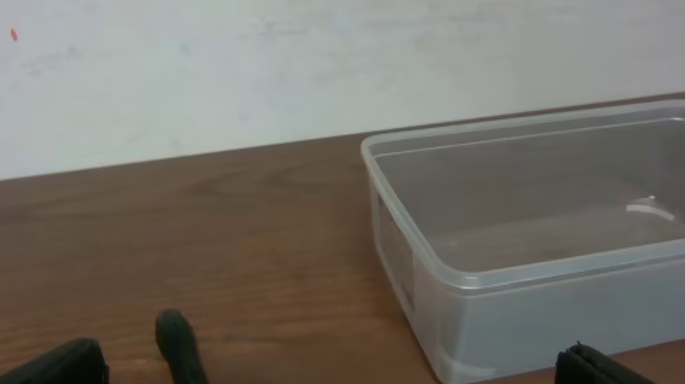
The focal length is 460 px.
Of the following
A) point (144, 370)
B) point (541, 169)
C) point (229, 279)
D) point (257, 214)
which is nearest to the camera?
point (144, 370)

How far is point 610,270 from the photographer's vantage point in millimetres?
248

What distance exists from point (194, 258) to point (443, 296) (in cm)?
24.2

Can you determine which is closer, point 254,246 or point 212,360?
point 212,360

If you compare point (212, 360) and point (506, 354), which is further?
point (212, 360)

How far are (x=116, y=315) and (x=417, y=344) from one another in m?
0.229

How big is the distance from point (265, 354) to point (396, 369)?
89 mm

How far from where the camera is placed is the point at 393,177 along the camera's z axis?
375 mm

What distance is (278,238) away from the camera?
1.412ft

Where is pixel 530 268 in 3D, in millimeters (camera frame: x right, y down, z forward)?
(98, 40, 241)

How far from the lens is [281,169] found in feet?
1.798

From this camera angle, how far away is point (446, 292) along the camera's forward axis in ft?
0.808

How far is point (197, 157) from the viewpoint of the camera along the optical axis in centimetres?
58.6

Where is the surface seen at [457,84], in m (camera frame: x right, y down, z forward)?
(0.151, -0.141, 0.614)

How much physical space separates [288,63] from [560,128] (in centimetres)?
31.0

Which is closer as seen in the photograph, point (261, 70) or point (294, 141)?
point (261, 70)

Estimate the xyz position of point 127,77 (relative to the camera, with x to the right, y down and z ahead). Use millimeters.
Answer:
(-243, -130, 518)

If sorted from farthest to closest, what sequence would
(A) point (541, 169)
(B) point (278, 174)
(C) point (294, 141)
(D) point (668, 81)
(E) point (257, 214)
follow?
(D) point (668, 81)
(C) point (294, 141)
(B) point (278, 174)
(E) point (257, 214)
(A) point (541, 169)

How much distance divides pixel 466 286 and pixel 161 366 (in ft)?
0.692

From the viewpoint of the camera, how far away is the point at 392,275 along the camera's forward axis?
363mm

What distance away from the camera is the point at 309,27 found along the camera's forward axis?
540mm

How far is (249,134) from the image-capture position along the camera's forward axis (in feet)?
1.907

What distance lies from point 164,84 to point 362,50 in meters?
0.237
